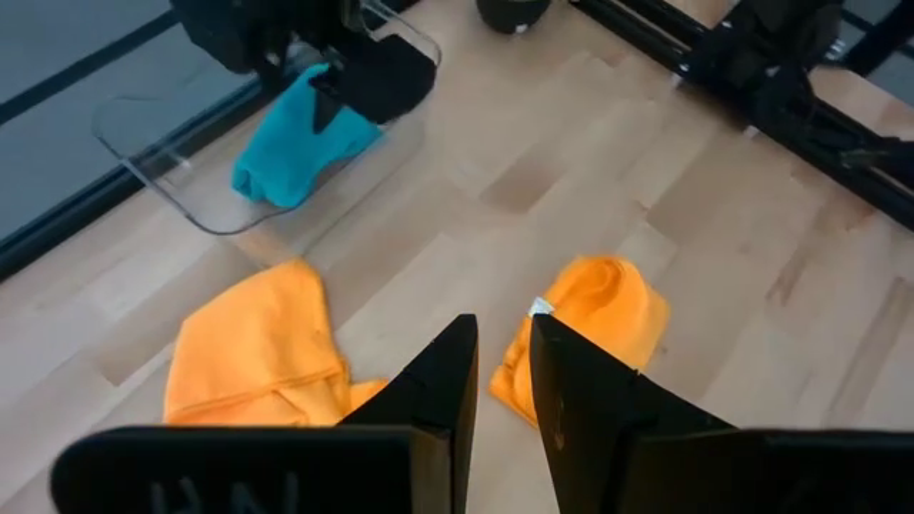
Query: After a pan to centre the orange towel at column 601, row 299 that stops halfway, on which side of centre does the orange towel at column 601, row 299 remain, left or right?
Result: right
Query: If you guide a person facing the camera toward the orange towel at column 601, row 299 by clock directions, with 12 straight ahead, is it closer to 3 o'clock or 9 o'clock?
Result: 9 o'clock
Query: To get the teal towel at column 287, row 154 more centred, should the arm rotate the camera a bit left?
Result: yes
